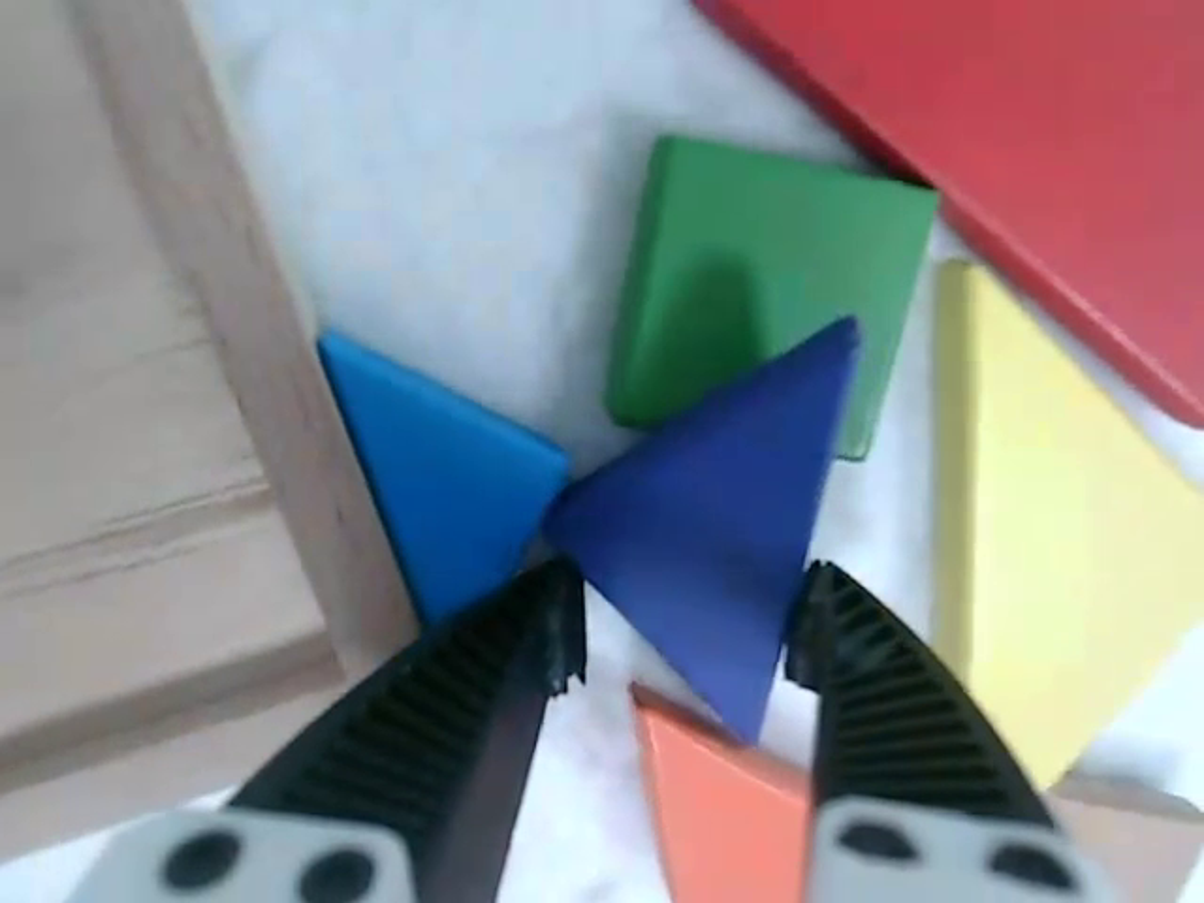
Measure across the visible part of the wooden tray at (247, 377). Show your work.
Physical size ≈ 9.1 cm
Edge pixels: (206, 66), (206, 789)
Size in the image = 789 − 66 = 723 px
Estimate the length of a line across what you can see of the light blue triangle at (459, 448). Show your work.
Physical size ≈ 2.1 cm
Edge pixels: (369, 483), (522, 425)
Size in the image = √((522 − 369)² + (483 − 425)²) = 164 px
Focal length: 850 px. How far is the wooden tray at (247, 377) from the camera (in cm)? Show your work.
Distance from the camera = focal length × physical size ÷ size in the image = 850 × 9.1 ÷ 723 = 10.7 cm
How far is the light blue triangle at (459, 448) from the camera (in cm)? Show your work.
Distance from the camera = focal length × physical size ÷ size in the image = 850 × 2.1 ÷ 164 = 10.9 cm
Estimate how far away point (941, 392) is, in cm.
11.9
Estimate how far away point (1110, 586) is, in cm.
12.7
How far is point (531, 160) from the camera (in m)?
0.10
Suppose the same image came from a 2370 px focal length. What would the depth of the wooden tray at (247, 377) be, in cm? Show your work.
Distance from the camera = focal length × physical size ÷ size in the image = 2370 × 9.1 ÷ 723 = 29.8 cm
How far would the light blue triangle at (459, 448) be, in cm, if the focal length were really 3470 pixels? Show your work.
Distance from the camera = focal length × physical size ÷ size in the image = 3470 × 2.1 ÷ 164 = 44.4 cm
